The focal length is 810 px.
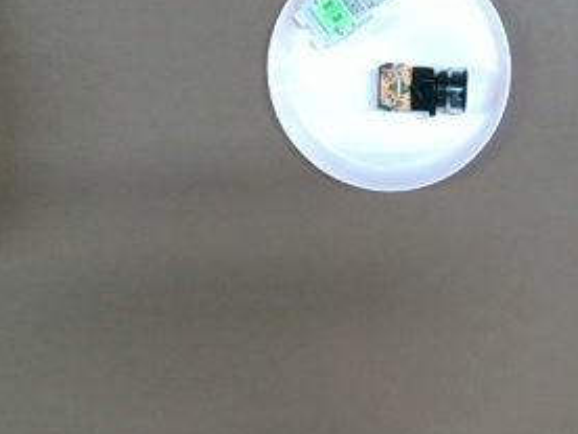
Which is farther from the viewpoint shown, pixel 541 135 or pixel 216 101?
pixel 216 101

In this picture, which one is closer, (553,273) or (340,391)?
(553,273)

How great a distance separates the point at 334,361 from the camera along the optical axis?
2.220ft

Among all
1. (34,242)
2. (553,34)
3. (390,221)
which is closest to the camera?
(553,34)

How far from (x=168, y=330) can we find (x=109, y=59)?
0.728 feet

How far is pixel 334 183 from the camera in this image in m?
0.65

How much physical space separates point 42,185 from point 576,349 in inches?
17.70

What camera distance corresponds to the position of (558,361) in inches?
25.27

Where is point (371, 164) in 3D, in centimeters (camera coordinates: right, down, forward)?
(6.6, -4.1, 63.4)

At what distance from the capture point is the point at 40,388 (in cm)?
72.8

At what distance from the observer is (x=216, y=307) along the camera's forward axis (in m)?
0.69

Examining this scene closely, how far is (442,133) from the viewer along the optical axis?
2.031 ft

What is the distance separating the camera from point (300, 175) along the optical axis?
651mm

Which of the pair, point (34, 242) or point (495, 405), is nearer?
point (495, 405)

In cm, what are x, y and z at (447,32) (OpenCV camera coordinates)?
(12.1, -14.1, 60.5)

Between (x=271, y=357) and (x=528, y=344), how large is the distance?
0.21 metres

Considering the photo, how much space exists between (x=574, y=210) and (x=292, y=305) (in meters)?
0.24

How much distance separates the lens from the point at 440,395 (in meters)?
0.67

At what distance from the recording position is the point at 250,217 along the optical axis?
66.5 cm

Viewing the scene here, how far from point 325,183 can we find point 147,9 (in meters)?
0.19

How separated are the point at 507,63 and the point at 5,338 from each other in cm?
46.7

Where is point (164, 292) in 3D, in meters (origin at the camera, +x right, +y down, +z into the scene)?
(-0.097, 0.060, 0.691)

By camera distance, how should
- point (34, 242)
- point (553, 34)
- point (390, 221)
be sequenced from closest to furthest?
point (553, 34) → point (390, 221) → point (34, 242)
